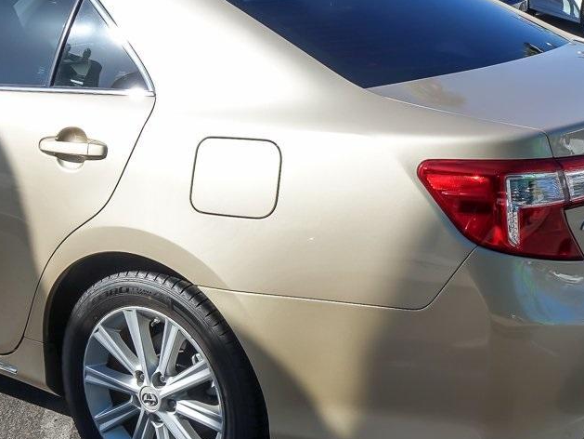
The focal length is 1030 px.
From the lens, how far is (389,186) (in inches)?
98.1

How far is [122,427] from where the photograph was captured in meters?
3.19

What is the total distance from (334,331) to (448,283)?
1.07 feet

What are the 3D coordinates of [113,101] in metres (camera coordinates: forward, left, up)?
(2.98, 0.52, 0.34)

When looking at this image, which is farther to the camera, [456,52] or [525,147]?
[456,52]

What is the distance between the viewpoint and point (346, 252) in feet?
8.31

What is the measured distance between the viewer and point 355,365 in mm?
2590

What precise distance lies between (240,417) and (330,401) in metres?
0.29

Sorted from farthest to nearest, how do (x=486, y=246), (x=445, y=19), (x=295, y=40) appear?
1. (x=445, y=19)
2. (x=295, y=40)
3. (x=486, y=246)

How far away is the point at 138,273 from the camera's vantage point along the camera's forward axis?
9.52 ft

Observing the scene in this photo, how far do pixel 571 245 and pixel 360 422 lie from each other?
695 millimetres

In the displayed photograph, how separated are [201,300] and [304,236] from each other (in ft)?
1.27

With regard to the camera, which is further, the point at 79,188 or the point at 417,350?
the point at 79,188

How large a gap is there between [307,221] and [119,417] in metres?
1.01

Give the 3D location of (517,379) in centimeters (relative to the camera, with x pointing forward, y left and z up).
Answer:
(247, -54, -39)

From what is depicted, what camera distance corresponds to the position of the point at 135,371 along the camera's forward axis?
305 centimetres

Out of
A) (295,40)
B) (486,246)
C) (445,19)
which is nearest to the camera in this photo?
(486,246)

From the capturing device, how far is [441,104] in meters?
2.66

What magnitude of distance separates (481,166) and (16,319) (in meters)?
1.64

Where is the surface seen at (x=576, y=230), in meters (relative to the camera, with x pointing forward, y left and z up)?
(2.52, -0.70, -0.03)

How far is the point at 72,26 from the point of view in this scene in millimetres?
3208

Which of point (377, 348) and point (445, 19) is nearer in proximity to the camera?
point (377, 348)

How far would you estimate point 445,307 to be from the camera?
2464mm
